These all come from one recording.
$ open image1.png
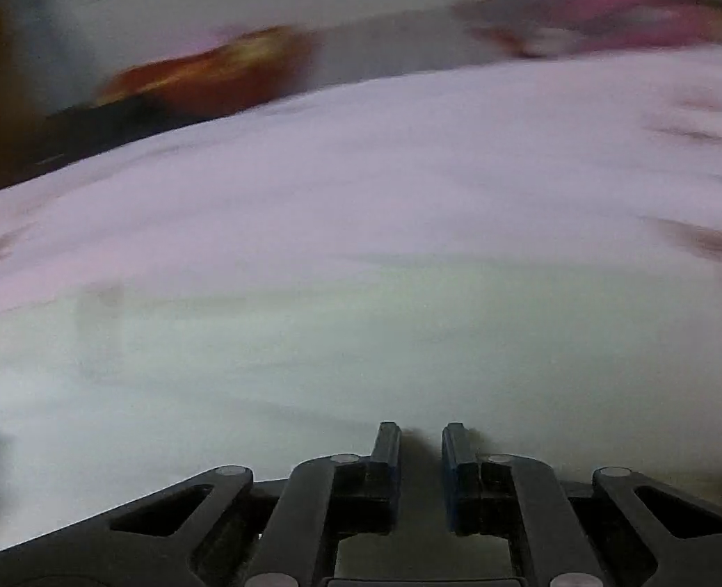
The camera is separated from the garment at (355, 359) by 198 mm.
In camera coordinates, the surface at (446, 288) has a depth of 214 mm.
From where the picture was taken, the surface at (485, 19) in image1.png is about 1292 mm away.
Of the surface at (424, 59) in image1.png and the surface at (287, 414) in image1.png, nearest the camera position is the surface at (287, 414) in image1.png.
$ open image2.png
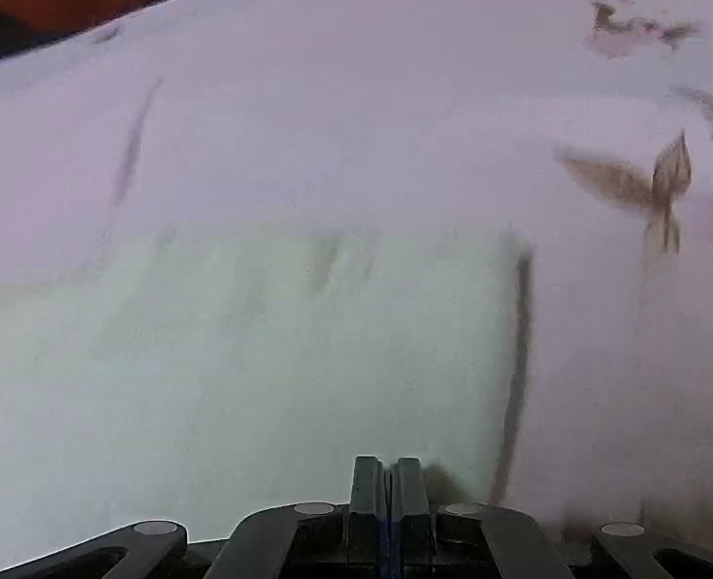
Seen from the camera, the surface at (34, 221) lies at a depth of 283 mm.
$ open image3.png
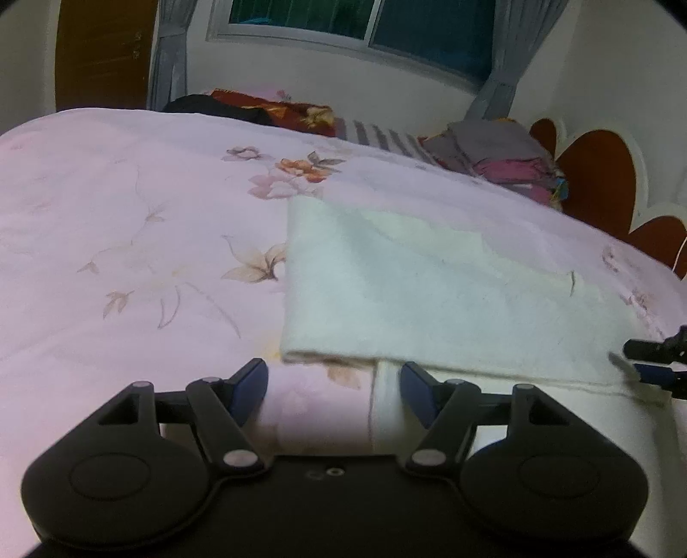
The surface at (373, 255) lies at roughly 227 mm from the camera.
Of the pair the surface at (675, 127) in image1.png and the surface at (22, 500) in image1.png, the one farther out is the surface at (675, 127) in image1.png.
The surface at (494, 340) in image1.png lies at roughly 189 mm from the camera.
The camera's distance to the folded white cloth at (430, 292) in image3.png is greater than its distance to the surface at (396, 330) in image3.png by 33 mm.
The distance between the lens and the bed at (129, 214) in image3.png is 201 mm.
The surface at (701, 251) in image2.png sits 199 mm from the camera.
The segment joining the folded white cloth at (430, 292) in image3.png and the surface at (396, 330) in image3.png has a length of 49 mm.
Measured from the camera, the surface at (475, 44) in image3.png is 1300 mm away.
